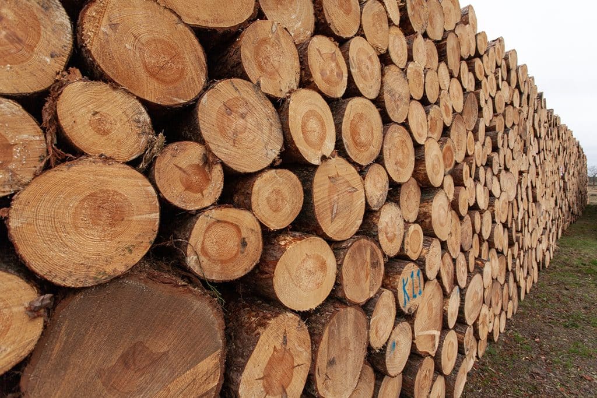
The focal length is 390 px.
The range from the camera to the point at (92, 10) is 963 mm.
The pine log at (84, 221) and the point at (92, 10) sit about 521 mm from each other.
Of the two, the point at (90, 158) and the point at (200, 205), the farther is the point at (200, 205).
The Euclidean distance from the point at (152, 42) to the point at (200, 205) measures 454 mm.
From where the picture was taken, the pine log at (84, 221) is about 904 mm away.
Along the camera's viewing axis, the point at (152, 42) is 1038 mm out.
